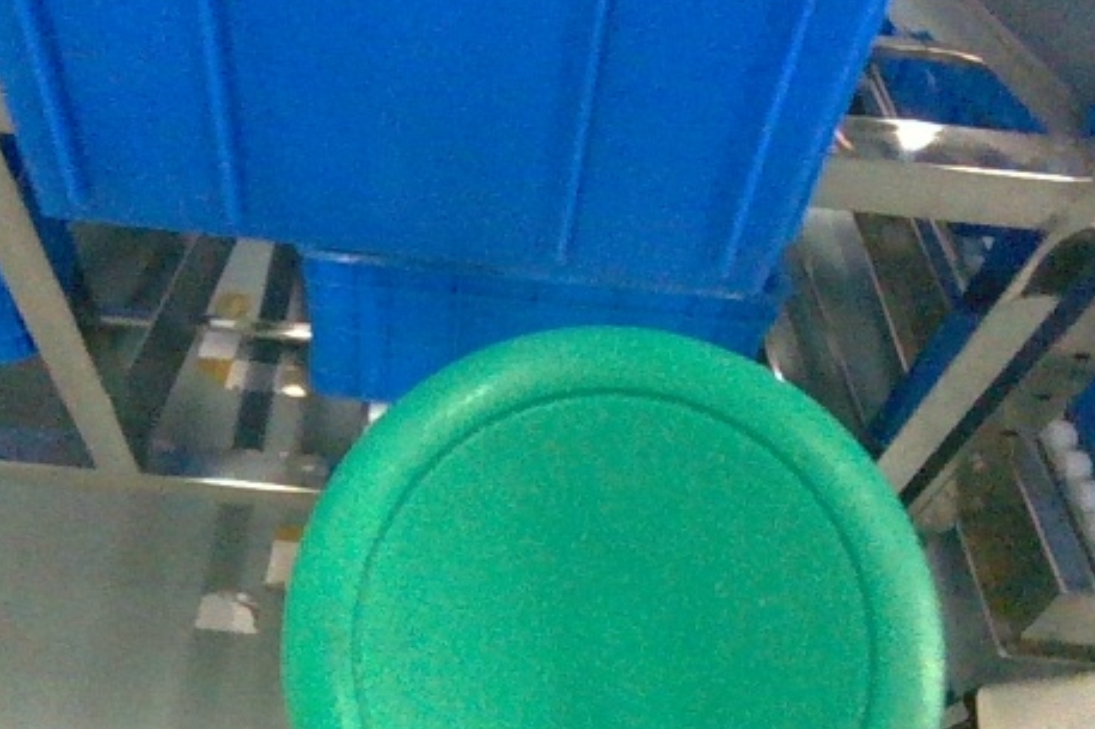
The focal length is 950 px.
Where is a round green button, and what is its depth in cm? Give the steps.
Pixel: (615, 636)
Endpoints: (285, 660), (940, 660)
Size in the image = 940 - 285 = 655 px
True size ~ 4.4 cm
Distance = focal length * true size / size in the image = 950 * 4.4 / 655 = 6.4 cm
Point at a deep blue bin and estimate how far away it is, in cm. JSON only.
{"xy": [560, 63], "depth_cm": 32.6}
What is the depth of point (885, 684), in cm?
6.2
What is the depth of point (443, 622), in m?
0.07
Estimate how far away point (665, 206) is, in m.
0.36
